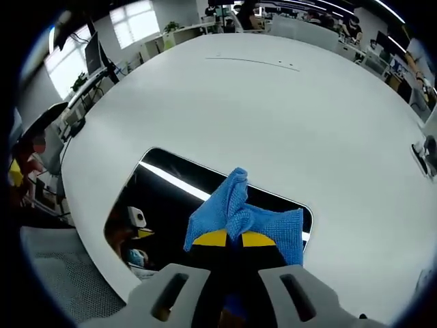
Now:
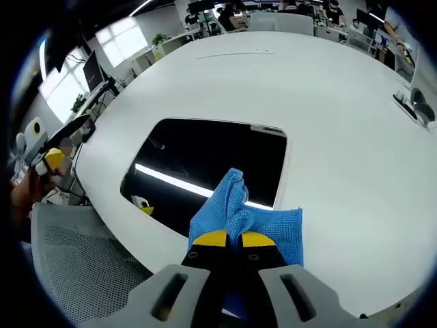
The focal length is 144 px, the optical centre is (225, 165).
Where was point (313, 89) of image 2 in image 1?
[343, 139]
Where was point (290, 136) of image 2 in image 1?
[311, 216]
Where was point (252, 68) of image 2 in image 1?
[275, 89]
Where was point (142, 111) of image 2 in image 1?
[132, 120]
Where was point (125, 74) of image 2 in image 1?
[132, 57]
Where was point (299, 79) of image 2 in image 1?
[329, 119]
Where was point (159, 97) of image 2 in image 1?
[154, 105]
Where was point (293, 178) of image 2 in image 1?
hidden
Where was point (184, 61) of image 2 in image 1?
[191, 58]
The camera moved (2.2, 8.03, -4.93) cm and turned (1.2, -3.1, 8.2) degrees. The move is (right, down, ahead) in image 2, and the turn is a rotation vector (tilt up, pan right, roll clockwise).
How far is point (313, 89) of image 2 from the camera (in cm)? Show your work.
Same point in image 1: (343, 139)
Lens distortion: too large to triangulate
Estimated depth ~ 21.2 cm
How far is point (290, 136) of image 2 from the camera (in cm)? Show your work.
Same point in image 1: (311, 216)
Lens distortion: too large to triangulate
Estimated depth ~ 17.0 cm
